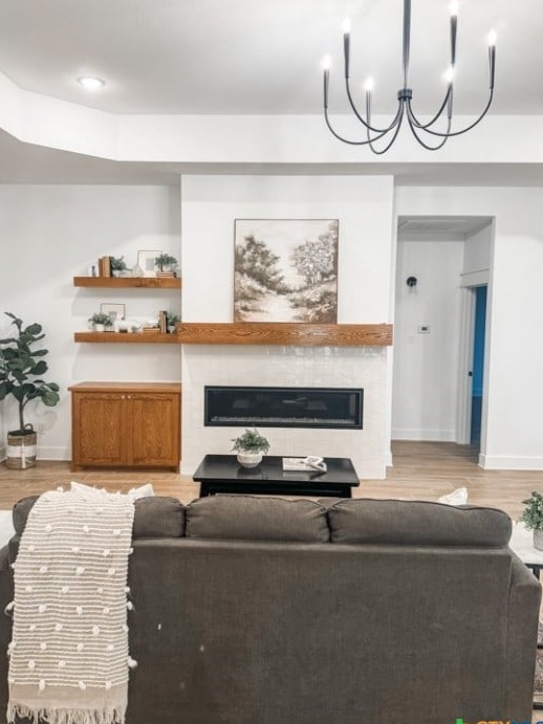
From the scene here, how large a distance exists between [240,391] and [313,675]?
11.1 feet

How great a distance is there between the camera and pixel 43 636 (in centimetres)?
174

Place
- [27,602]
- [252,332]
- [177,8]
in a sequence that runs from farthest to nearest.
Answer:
[252,332] > [177,8] > [27,602]

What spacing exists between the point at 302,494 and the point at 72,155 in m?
3.32

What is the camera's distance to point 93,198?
534 cm

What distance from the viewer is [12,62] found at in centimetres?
342

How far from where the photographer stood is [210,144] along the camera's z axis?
174 inches

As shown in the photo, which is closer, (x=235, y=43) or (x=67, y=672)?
(x=67, y=672)

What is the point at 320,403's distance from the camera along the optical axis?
5079 millimetres

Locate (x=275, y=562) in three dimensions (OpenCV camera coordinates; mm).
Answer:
(12, 683, 1781)

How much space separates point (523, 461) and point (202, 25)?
489cm

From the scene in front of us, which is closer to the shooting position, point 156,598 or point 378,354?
point 156,598

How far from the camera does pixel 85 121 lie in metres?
4.23

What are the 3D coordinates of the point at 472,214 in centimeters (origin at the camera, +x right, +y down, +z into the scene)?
(203, -150, 527)

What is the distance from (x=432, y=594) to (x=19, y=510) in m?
1.47

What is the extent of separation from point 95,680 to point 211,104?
397 cm

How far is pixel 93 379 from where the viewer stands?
550 centimetres

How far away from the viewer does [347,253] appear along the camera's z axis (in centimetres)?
491

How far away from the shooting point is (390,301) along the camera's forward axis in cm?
519

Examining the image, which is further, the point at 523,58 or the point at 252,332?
the point at 252,332

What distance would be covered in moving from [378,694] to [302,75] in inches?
142

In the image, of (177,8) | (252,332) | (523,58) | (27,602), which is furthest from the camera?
(252,332)

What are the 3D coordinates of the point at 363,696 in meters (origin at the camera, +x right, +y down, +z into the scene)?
(0.32, 1.15, 1.81)
